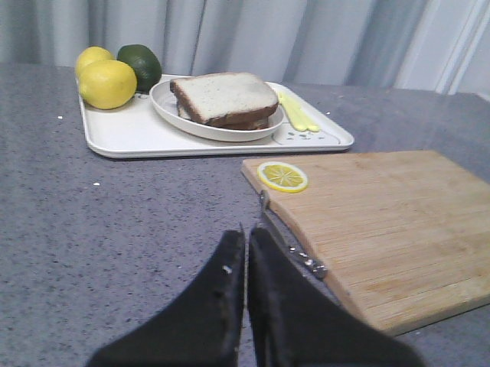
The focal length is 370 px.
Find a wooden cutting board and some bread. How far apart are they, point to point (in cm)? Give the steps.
Wooden cutting board: pixel (395, 222), depth ≈ 38.9 cm
Bread: pixel (220, 99), depth ≈ 50.7 cm
Difference in the image plane ≈ 24.0 cm
Depth difference = 50.7 - 38.9 = 11.8 cm
Distance = sqrt(difference in the image plane^2 + depth difference^2) = sqrt(24.0^2 + 11.8^2) = 26.7 cm
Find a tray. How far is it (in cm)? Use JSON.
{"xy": [132, 130], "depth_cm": 48.3}
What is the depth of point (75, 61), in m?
0.655
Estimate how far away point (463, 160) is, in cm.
61.7
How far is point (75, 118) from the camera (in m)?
0.489
